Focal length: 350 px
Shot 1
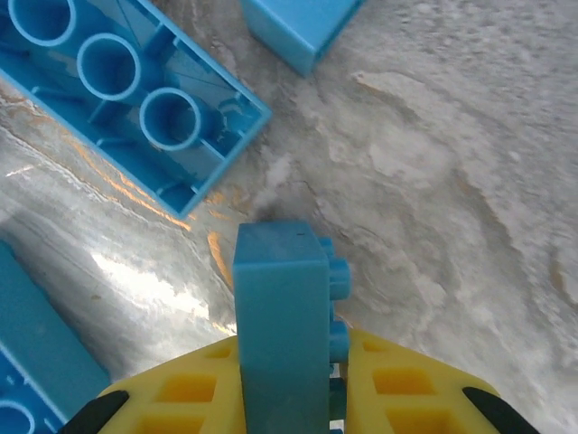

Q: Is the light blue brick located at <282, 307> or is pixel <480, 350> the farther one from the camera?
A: pixel <480, 350>
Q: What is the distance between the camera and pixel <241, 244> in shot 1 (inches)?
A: ~3.1 in
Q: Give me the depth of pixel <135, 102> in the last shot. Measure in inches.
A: ~3.2 in
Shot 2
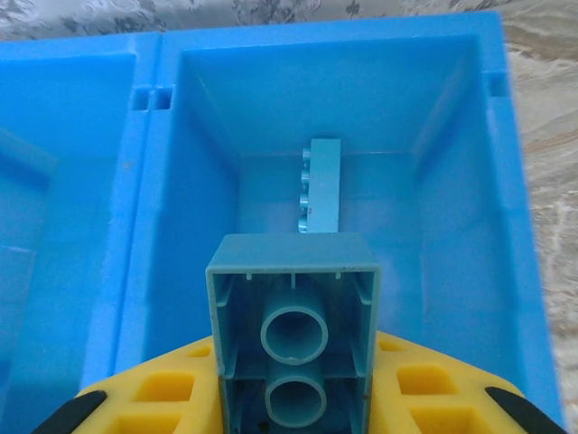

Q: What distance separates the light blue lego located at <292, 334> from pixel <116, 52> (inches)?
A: ~6.3 in
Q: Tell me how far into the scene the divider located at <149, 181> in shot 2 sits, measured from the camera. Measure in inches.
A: ~5.8 in
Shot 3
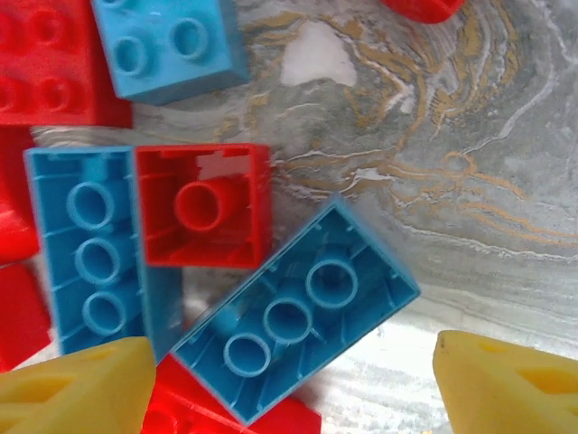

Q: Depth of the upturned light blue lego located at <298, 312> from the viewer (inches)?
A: ~3.9 in
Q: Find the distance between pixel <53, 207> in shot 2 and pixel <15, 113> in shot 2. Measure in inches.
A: ~3.2 in
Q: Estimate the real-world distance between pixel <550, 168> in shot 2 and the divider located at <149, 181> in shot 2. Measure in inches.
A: ~10.2 in
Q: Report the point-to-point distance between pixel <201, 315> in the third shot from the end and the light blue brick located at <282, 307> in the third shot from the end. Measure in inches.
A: ~2.0 in
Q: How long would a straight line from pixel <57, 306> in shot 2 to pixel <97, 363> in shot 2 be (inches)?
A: ~6.1 in
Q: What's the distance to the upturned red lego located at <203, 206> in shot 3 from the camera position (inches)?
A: ~3.7 in
